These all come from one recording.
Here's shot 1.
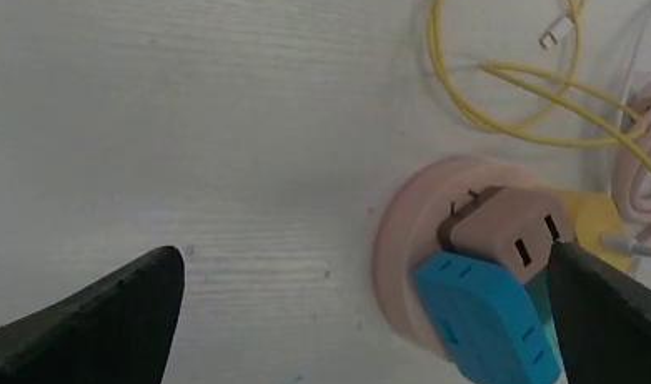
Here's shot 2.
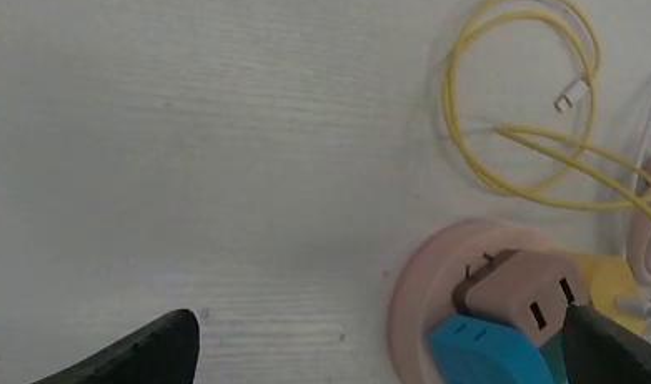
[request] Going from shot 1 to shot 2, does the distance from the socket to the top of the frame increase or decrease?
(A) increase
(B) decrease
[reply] (A) increase
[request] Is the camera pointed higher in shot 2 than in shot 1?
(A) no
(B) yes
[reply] (B) yes
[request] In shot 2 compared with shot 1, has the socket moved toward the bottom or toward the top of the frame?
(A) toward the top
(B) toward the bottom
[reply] (B) toward the bottom
